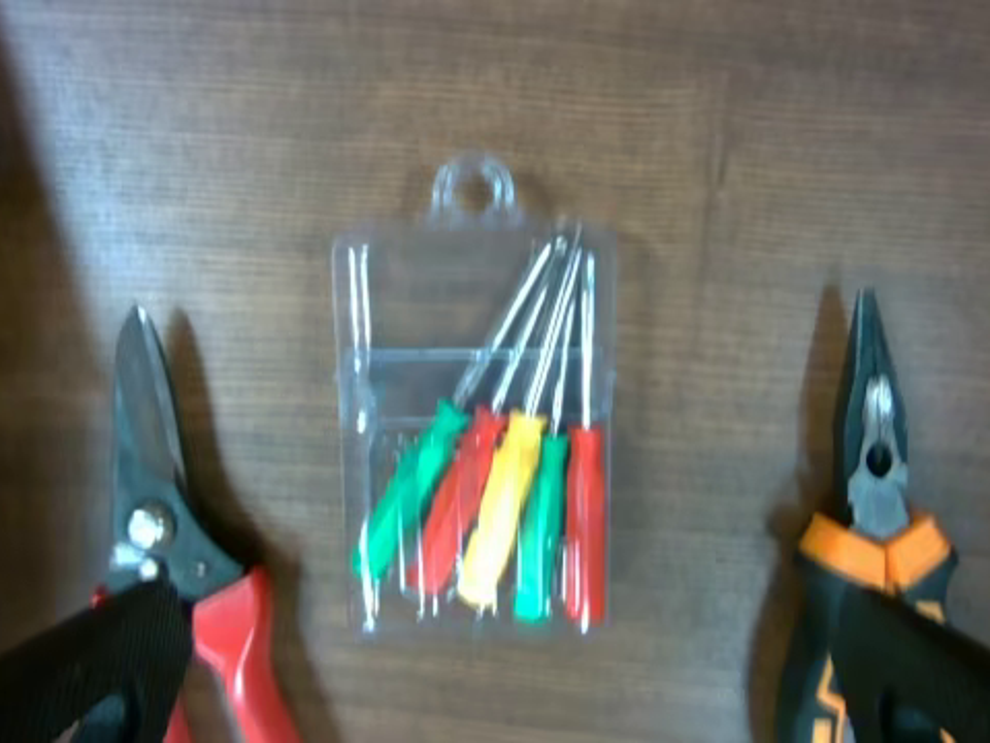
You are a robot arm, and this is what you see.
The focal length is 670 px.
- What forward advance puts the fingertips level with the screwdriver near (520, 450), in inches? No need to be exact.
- Counting only the direction the gripper points, the screwdriver near (520, 450) is ahead of the jaw tips by 3 in.
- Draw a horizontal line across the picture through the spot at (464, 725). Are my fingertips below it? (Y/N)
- N.
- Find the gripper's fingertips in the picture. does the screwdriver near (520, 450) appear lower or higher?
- The screwdriver near (520, 450) is higher in the picture.
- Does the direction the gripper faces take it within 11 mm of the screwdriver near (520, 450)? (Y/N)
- N
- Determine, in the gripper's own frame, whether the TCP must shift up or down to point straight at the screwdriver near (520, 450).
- In the tool frame, pointing straight at the screwdriver near (520, 450) requires the gripper to move down.
